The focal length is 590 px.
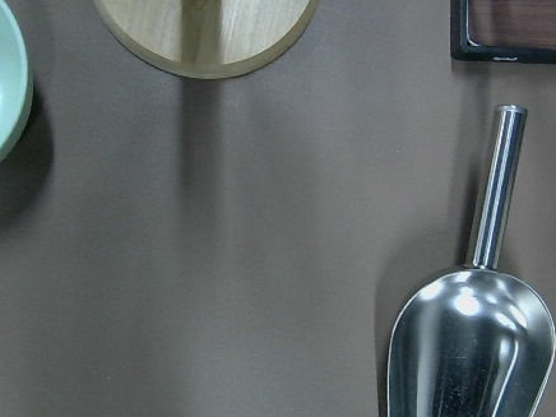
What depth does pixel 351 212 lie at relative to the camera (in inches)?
14.83

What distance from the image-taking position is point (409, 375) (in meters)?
0.343

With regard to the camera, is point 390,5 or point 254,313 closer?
point 254,313

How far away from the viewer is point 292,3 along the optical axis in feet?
1.239

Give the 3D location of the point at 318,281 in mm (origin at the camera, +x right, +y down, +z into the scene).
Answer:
(25, 46, 371)

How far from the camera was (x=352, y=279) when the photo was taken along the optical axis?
37.3 cm

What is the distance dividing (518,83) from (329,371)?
227 millimetres

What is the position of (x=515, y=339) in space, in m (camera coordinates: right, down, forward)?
(0.139, 0.077, 0.339)

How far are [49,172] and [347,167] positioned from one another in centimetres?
18.6

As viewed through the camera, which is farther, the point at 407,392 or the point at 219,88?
the point at 219,88

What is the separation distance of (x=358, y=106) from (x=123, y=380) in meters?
0.227

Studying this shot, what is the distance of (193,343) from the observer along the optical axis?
14.30 inches

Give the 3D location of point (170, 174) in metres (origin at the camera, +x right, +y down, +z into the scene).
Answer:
(-0.067, -0.021, 0.373)

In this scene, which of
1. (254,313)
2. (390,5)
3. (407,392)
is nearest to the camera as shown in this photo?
(407,392)

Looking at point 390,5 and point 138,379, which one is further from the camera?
point 390,5

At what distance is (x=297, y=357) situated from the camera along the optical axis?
36.6 centimetres

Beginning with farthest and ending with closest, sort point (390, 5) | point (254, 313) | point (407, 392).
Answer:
point (390, 5) > point (254, 313) > point (407, 392)

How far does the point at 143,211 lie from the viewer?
37.0 cm

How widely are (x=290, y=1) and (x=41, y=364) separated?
0.889ft

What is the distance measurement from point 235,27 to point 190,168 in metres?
0.092

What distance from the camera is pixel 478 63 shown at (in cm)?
39.2

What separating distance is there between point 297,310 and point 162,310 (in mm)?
84

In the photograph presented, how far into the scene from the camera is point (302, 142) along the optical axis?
0.380m
